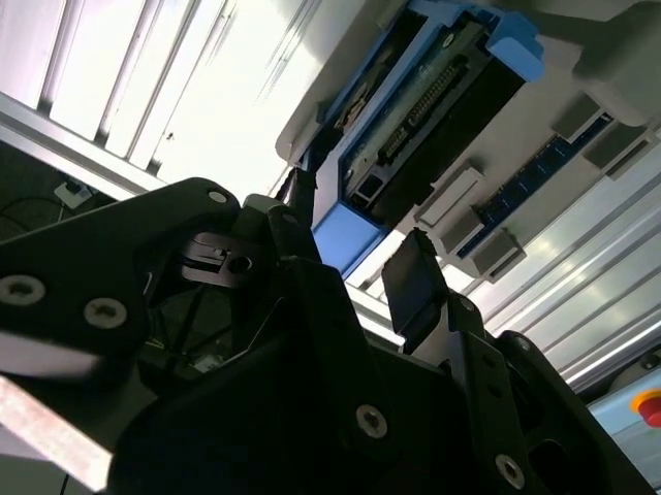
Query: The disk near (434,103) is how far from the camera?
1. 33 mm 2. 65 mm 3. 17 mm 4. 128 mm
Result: 4. 128 mm
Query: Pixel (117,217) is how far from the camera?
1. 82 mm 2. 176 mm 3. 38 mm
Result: 1. 82 mm
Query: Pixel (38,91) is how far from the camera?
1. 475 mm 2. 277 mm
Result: 2. 277 mm
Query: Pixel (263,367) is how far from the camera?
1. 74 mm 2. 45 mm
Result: 1. 74 mm
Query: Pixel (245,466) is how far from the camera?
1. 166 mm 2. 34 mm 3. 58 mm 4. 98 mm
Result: 3. 58 mm
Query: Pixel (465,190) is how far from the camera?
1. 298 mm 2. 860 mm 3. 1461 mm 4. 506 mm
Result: 1. 298 mm
